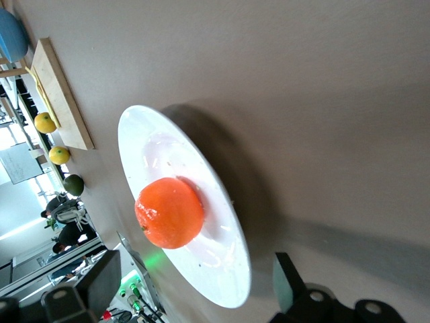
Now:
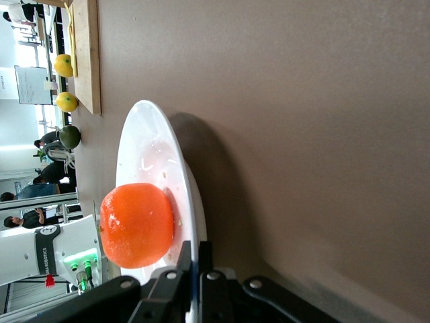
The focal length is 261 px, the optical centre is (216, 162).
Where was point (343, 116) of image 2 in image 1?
[256, 33]
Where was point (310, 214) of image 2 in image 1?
[267, 111]
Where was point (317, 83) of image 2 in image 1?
[233, 21]
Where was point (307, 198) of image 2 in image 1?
[260, 102]
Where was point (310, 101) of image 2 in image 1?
[234, 35]
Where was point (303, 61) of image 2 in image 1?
[219, 12]
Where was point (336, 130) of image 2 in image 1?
[256, 45]
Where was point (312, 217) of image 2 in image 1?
[268, 113]
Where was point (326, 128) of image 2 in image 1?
[250, 47]
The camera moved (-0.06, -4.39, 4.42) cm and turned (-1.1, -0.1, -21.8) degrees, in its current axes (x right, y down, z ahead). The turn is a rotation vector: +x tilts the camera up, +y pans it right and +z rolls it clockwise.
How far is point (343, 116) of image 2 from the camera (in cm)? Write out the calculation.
In image 1: (256, 33)
Lens distortion: small
Without the rotation = (256, 33) rotated by (1.1, 0.1, 21.8) degrees = (303, 51)
Parallax in y = 51 - 116 = -65 px
Pixels from centre = 51 - 162 = -111 px
Depth = (focal length * move down - pixels from centre * move ahead) / parallax = (261 * (-4.39) - (-111) * 4.42) / (-65) = (-1145.79 - (-490.62)) / (-65) = -655.17 / (-65) = 10.1 cm
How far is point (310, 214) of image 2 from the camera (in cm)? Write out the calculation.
In image 1: (267, 111)
Lens distortion: small
Without the rotation = (267, 111) rotated by (1.1, 0.1, 21.8) degrees = (284, 129)
Parallax in y = 129 - 214 = -85 px
Pixels from centre = 129 - 162 = -33 px
Depth = (focal length * move down - pixels from centre * move ahead) / parallax = (261 * (-4.39) - (-33) * 4.42) / (-85) = (-1145.79 - (-145.86)) / (-85) = -999.93 / (-85) = 11.8 cm
